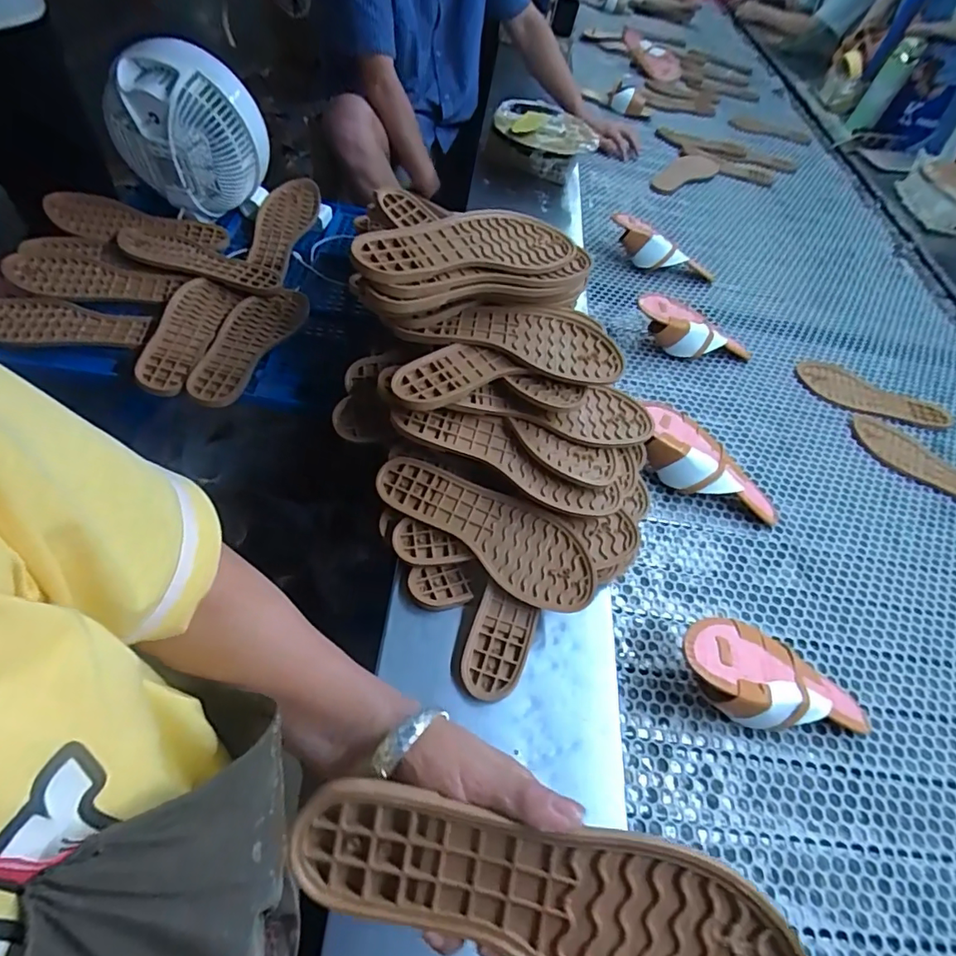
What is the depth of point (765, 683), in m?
0.50
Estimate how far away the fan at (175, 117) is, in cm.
75.1
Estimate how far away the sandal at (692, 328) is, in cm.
85.7
